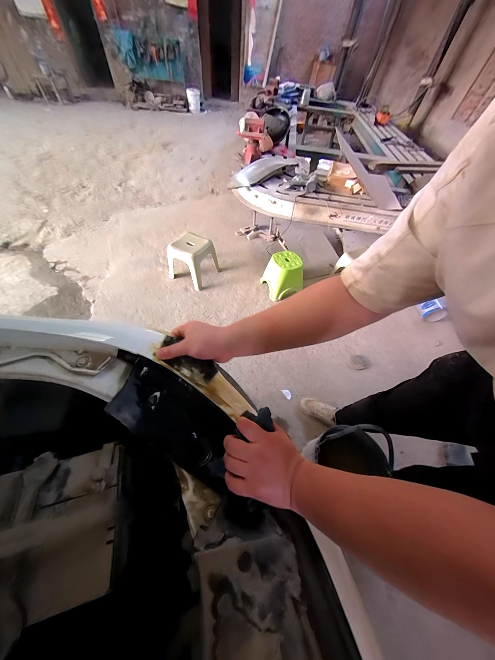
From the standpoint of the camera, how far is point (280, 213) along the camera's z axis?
5.407ft

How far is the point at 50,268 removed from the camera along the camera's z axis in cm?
188.6

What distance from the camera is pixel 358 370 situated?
4.593 ft

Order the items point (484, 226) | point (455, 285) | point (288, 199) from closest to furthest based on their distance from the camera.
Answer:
point (484, 226), point (455, 285), point (288, 199)

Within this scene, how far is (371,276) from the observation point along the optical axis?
0.304m

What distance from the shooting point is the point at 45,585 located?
256 millimetres

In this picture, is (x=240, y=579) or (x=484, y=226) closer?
(x=484, y=226)

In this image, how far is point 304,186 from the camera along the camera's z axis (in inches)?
64.45

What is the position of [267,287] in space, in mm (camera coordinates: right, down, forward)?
(177, -379, 1876)

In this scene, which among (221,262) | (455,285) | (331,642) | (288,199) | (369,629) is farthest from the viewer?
(221,262)

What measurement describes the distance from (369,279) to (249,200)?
5.620 ft

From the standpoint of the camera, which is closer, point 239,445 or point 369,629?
point 239,445

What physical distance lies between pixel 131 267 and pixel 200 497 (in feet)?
6.552

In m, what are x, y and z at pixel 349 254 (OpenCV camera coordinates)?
(0.809, -0.596, 1.680)

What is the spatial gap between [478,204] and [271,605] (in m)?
0.503

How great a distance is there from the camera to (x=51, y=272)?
1.853 m

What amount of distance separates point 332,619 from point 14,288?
2.587 meters

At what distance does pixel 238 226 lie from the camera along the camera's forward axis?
2484mm

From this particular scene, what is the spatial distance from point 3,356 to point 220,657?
1.693 ft

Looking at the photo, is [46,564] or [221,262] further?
[221,262]

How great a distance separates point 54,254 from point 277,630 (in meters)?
2.772

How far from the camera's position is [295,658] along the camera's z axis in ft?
0.821

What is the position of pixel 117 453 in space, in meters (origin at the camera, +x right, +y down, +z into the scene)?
(-0.213, 0.202, 0.347)
